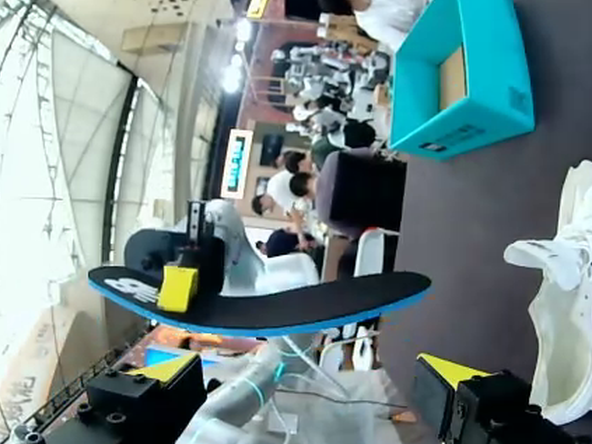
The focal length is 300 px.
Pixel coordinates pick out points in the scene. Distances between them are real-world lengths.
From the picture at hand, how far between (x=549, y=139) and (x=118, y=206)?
6333 mm

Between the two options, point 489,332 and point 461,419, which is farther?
point 489,332

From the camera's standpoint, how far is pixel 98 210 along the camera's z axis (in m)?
4.756

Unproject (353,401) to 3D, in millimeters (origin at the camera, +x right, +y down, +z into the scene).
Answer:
(201, 632, 892)

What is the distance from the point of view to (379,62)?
12.086 ft

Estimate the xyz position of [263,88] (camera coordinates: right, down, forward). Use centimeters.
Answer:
(-77.1, -313.7, 642.0)

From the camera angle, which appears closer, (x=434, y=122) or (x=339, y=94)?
(x=434, y=122)

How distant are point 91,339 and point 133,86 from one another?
5106 mm

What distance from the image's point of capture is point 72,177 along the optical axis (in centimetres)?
394.4

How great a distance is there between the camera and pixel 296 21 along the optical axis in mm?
4950

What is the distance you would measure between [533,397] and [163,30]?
682.9cm

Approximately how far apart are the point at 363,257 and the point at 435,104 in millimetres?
842

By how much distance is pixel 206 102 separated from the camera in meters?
6.491

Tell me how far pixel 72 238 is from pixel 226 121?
4419 millimetres

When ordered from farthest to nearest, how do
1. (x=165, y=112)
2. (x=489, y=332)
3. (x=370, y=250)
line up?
(x=165, y=112) → (x=370, y=250) → (x=489, y=332)

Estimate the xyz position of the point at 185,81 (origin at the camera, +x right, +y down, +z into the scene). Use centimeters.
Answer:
(-236.2, -303.4, 550.3)

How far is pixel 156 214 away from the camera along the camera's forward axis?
242.81 inches

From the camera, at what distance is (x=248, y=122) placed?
22.062ft

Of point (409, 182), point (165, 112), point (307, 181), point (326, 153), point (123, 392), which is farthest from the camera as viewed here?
point (165, 112)

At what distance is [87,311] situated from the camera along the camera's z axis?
4249 mm

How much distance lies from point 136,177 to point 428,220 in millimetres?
6191

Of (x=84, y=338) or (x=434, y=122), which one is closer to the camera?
(x=434, y=122)

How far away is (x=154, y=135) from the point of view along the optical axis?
5744 millimetres
